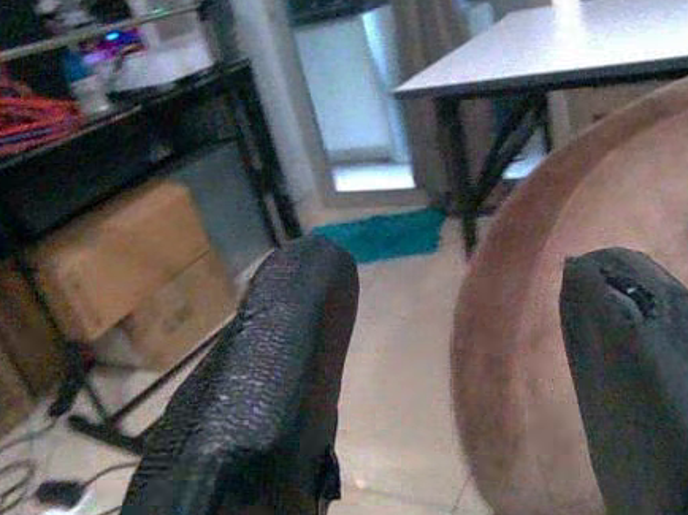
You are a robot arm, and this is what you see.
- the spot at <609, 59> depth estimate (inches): 33.2
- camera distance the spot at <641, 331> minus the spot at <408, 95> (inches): -35.2
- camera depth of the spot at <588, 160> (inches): 26.0
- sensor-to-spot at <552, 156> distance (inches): 27.7
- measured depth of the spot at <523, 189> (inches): 26.8
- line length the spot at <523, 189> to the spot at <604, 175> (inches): 3.3
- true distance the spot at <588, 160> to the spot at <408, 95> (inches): 14.7
